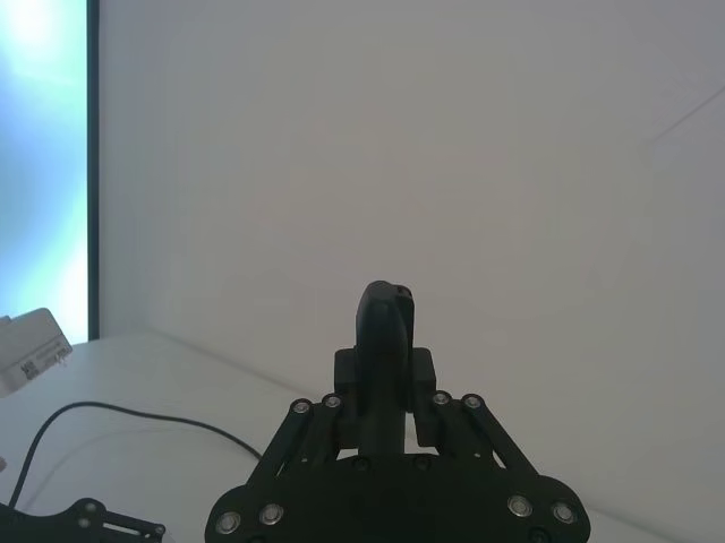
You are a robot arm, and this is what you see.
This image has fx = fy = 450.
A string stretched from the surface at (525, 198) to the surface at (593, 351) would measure 18 centimetres.
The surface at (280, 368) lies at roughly 73 centimetres from the camera.
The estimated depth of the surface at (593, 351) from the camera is 47 centimetres.
